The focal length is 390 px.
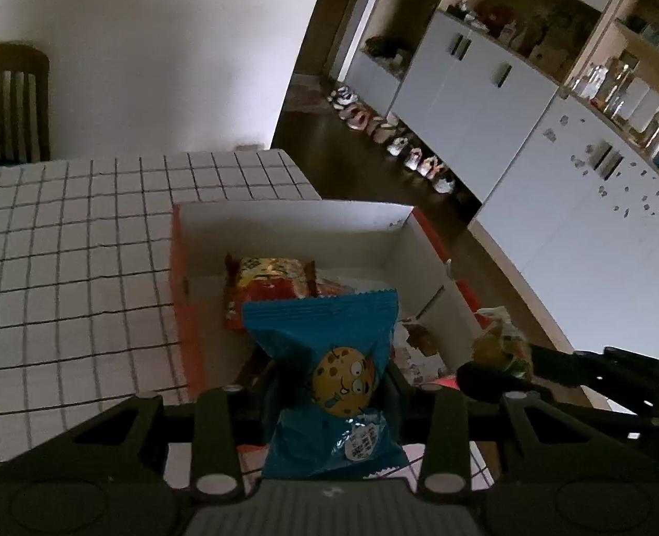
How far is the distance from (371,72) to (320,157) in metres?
0.976

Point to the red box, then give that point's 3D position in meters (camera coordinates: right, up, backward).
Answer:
[284, 227], at (-0.048, 0.043, -0.408)

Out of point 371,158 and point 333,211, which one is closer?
point 333,211

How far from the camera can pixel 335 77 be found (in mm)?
2839

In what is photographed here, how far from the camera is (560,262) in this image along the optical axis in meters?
1.621

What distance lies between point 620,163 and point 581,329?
795mm

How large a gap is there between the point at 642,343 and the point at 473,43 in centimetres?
175.8

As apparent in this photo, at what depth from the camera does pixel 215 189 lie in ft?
1.728

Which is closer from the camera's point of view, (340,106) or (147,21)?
(147,21)

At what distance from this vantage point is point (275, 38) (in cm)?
105.8

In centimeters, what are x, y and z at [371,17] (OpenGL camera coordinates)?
(31.1, 187.1, -247.0)

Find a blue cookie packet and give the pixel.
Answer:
(331, 346)

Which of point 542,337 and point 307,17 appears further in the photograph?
point 542,337

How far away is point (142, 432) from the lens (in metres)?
0.071

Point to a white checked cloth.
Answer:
[39, 253]

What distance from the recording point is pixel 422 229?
440mm

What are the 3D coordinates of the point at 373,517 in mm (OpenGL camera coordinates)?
(7, -38, -51)

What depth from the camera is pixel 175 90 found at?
1048 mm

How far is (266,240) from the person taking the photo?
1.351ft

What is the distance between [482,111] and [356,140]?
2.806 ft
